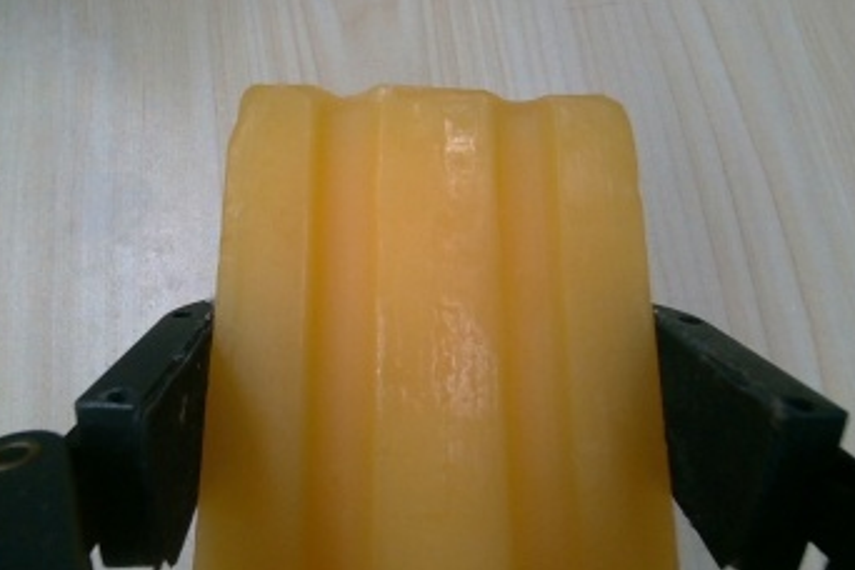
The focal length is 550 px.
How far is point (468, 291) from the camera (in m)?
0.079
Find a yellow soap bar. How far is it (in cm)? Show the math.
Pixel: (436, 451)
Opposite edges: (216, 338), (653, 338)
Size in the image = 653 − 216 = 437 px
Real size ≈ 6.4 cm
Depth = focal length × real size ÷ size in the image = 550 × 6.4 ÷ 437 = 8.1 cm
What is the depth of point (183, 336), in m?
0.079
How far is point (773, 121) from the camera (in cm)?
18.8
